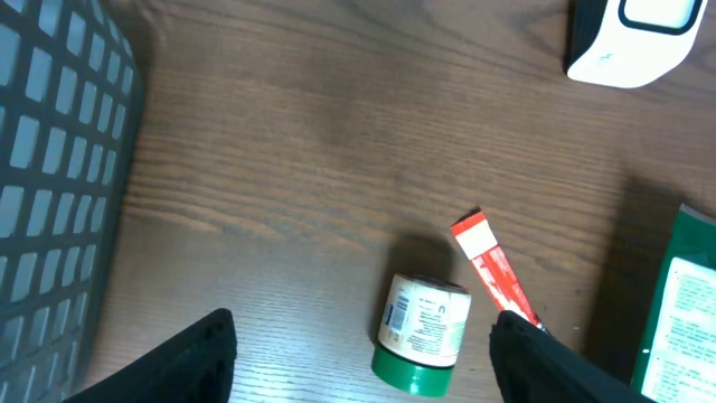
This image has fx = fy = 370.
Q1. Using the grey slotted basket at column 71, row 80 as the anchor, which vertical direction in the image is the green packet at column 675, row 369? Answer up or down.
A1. down

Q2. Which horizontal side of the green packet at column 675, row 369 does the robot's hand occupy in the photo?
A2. left

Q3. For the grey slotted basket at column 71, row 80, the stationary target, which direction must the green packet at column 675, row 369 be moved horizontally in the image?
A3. left

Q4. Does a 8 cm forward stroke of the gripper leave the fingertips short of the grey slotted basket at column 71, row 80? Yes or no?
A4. yes

